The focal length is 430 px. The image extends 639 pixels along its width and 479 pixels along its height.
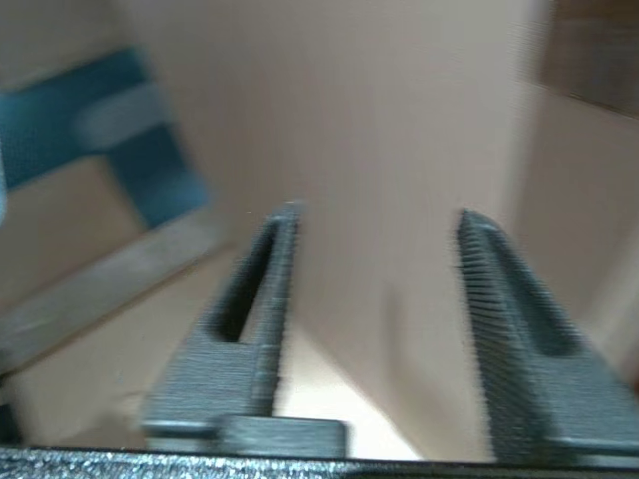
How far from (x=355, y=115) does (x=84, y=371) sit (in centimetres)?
114.8

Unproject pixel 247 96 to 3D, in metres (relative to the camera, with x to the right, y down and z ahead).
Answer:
(-0.081, -0.161, 0.484)

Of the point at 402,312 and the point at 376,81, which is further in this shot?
the point at 402,312

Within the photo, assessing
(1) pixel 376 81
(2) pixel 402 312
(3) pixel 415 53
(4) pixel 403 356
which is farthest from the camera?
(4) pixel 403 356

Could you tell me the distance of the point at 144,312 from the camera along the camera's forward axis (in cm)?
124.0

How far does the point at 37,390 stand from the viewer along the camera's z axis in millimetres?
1168

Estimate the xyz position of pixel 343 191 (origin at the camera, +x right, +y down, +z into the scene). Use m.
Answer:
(0.024, -0.048, 0.436)

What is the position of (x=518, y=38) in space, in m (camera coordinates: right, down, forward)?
(0.090, -0.091, 0.188)

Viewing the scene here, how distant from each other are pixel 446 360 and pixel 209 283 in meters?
0.884

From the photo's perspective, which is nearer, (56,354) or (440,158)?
(440,158)

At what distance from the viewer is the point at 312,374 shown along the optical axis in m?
1.009

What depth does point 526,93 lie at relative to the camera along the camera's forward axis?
0.202 metres

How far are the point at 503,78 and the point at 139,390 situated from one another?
1.125 m

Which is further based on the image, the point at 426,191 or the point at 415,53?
the point at 426,191

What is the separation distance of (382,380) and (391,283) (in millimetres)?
319

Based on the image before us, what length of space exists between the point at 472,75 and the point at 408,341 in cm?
37.9

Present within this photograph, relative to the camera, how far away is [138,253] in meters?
1.387

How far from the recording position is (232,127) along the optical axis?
0.577m

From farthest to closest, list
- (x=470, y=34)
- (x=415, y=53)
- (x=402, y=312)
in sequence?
(x=402, y=312) > (x=415, y=53) > (x=470, y=34)

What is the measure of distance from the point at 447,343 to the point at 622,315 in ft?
0.721

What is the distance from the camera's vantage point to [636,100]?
0.162 meters

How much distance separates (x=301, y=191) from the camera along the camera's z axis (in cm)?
52.0

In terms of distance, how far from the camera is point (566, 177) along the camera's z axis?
212mm
